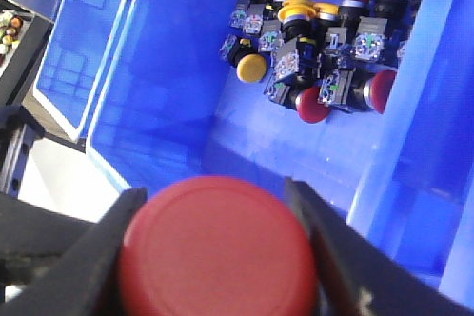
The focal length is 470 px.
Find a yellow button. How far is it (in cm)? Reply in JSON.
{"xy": [252, 65], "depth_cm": 56.0}
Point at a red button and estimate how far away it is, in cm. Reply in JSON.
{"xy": [216, 257], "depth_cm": 8.2}
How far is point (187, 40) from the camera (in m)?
0.603
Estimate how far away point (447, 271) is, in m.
0.174
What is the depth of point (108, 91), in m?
0.566
